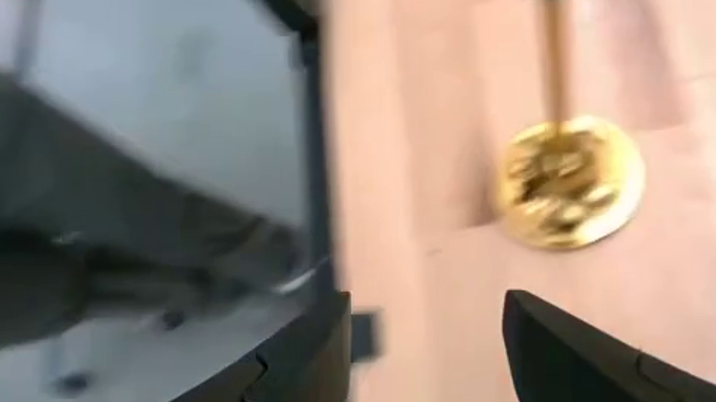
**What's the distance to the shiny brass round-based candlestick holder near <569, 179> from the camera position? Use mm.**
approximately 233 mm

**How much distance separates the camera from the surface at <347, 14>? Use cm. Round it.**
approximately 32 cm

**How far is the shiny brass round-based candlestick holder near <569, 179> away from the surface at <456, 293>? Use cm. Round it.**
approximately 8 cm

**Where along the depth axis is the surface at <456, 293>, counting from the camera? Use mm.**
approximately 247 mm

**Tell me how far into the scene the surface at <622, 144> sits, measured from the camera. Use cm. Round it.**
approximately 23 cm

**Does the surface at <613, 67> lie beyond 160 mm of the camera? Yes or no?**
yes

